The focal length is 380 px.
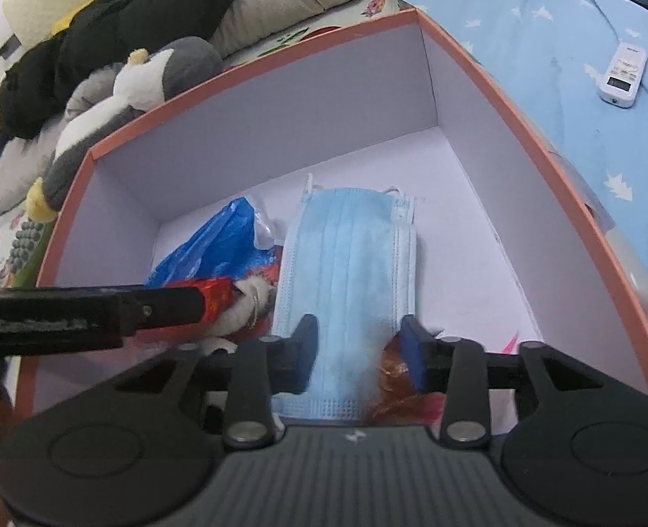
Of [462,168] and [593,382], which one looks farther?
[462,168]

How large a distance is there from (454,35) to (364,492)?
1.601 ft

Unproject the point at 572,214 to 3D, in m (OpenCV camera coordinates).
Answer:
(0.091, -0.017, 0.114)

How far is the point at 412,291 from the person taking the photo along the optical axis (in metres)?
0.23

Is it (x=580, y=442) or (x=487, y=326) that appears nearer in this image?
(x=580, y=442)

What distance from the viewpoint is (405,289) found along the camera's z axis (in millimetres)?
227

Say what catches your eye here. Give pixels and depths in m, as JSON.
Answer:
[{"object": "white remote", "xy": [624, 74], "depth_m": 0.256}, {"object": "mask", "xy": [352, 255], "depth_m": 0.241}]

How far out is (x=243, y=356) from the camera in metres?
0.10

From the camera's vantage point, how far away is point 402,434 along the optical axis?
0.205 ft

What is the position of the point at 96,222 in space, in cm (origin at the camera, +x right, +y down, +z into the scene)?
(-19.7, -3.2, 27.7)

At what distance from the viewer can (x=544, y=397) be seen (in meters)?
0.07

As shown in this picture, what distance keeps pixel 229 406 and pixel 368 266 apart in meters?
0.17

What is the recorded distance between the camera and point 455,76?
0.656 ft

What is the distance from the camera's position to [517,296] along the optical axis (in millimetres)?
213

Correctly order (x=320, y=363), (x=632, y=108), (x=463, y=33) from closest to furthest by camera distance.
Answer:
(x=320, y=363)
(x=632, y=108)
(x=463, y=33)

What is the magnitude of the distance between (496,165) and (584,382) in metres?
0.15

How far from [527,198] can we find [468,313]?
89 mm

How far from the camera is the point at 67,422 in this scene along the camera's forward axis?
2.27 inches
